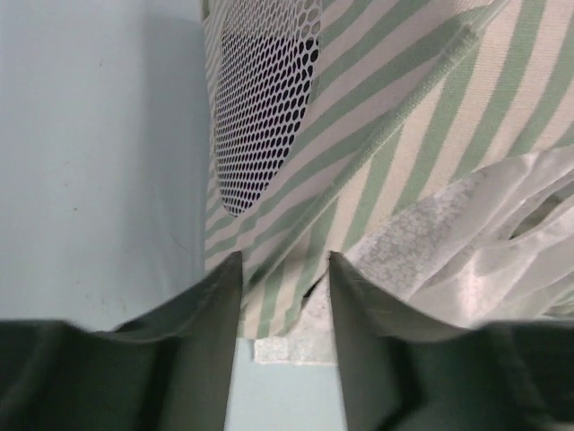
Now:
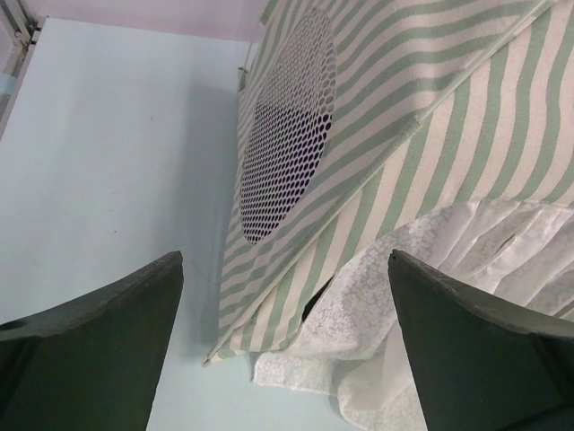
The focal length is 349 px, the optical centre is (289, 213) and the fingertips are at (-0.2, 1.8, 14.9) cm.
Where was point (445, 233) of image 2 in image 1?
[485, 194]
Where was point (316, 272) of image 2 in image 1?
[313, 260]
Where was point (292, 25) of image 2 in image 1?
out of view
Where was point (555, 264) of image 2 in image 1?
out of view
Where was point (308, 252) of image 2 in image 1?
[300, 239]
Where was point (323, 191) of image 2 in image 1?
[315, 154]
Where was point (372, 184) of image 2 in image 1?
[389, 143]
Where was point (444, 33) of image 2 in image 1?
out of view
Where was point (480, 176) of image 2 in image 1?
[551, 116]
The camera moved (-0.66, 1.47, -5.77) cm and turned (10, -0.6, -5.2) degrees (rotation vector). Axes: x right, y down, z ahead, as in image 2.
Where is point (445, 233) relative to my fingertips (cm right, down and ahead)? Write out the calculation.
Match in image 1: (485, 194)
Lens distortion: small
With the camera's turn undone = (485, 194) rotated by (-10, 0.6, 5.2) degrees = (490, 274)
Parallax in x = 490 - 445 = 45 px
Pixels from centre = 490 - 289 = 201 px
Depth = (focal length * move right - pixels from centre * move ahead) / parallax = (349 * (-0.66) - 201 * (-5.77)) / 45 = (-230.34 - (-1159.77)) / 45 = 929.43 / 45 = 20.7 cm
Right of the camera = (x - centre x) * depth / focal length = (445 - 289) * 20.7 / 349 = 9.3 cm
Down from the camera = (y - centre y) * depth / focal length = (233 - 213) * 20.7 / 349 = 1.2 cm
Offset = (right, down, depth) - fingertips = (9.3, 1.2, 20.7) - (-0.2, 1.8, 14.9) = (9.5, -0.6, 5.8) cm
Is that point where the fingertips would close? no
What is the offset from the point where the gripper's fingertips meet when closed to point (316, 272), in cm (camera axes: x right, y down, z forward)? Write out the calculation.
Match in image 1: (313, 260)
Lens distortion: small
With the camera's turn undone = (313, 260) rotated by (-10, 0.6, 5.2) degrees = (310, 326)
Parallax in y = 326 - 272 = 54 px
Pixels from centre = 326 - 213 = 113 px
Depth = (focal length * move down - pixels from centre * move ahead) / parallax = (349 * 1.47 - 113 * (-5.77)) / 54 = (513.03 - (-652.01)) / 54 = 1165.04 / 54 = 21.6 cm
Right of the camera = (x - centre x) * depth / focal length = (316 - 289) * 21.6 / 349 = 1.7 cm
Down from the camera = (y - centre y) * depth / focal length = (272 - 213) * 21.6 / 349 = 3.7 cm
Offset = (right, down, depth) - fingertips = (1.7, 3.7, 21.6) - (-0.2, 1.8, 14.9) = (1.9, 1.9, 6.7) cm
Is that point where the fingertips would close? no
